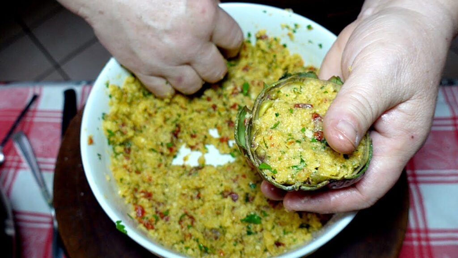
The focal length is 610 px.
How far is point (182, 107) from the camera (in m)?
0.562
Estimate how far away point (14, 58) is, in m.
0.815
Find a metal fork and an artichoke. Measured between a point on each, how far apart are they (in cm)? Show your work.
Metal fork: pixel (41, 184), depth ≈ 57.3 cm
Artichoke: pixel (298, 136), depth ≈ 42.7 cm
Difference across the image ≈ 22.9 cm
Depth difference = 57.3 − 42.7 = 14.6 cm
Total distance = √(difference across the image² + depth difference²) = √(22.9² + 14.6²) = 27.2 cm
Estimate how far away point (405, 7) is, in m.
0.460
